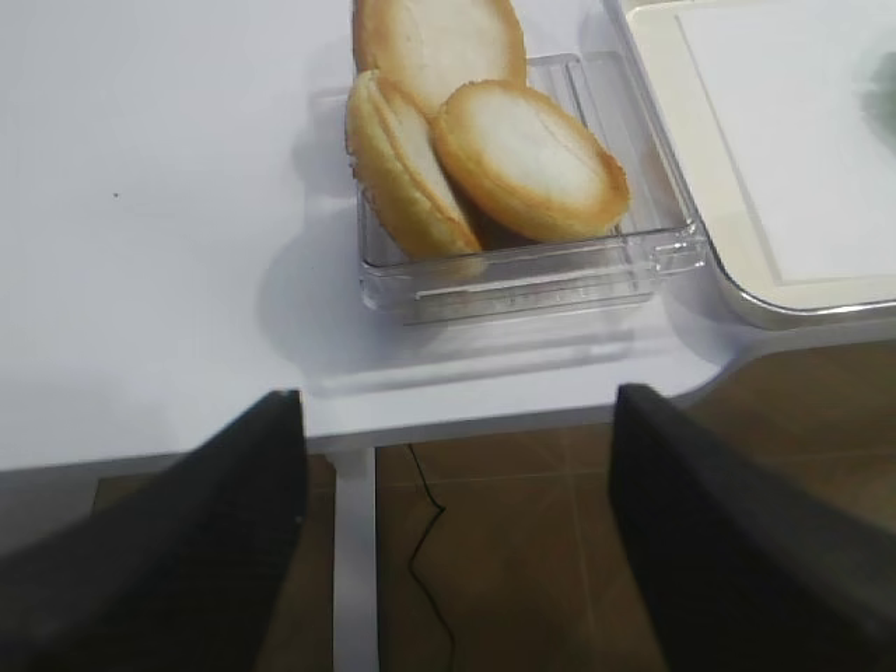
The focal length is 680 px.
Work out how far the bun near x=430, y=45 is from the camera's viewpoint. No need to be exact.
The distance from the camera to the bun near x=430, y=45 comes out to 34 centimetres.
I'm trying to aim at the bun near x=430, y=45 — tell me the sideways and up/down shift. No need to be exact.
Lining the jaws up with the bun near x=430, y=45 requires a translation of 1 centimetre left and 6 centimetres up.
